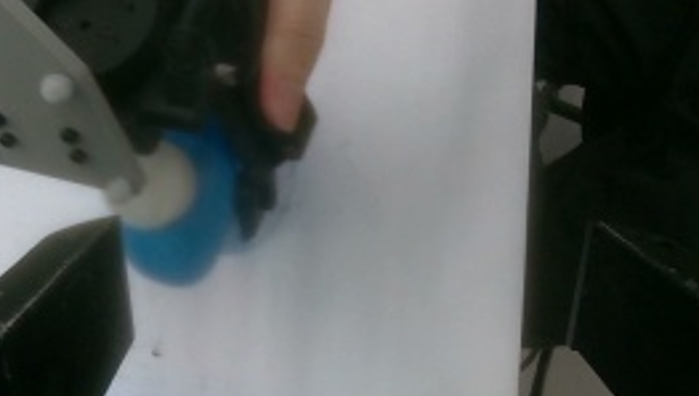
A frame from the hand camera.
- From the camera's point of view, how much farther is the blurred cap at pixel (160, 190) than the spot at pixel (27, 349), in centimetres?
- 13.1 centimetres
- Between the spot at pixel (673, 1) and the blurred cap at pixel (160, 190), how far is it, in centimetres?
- 45.2 centimetres
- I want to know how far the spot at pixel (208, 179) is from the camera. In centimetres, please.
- 21.5 centimetres
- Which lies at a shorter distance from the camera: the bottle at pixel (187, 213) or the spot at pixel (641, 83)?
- the bottle at pixel (187, 213)
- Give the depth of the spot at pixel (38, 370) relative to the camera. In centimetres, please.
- 6.7 centimetres
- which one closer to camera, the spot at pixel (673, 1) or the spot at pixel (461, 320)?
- the spot at pixel (461, 320)
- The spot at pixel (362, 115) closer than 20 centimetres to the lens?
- nope
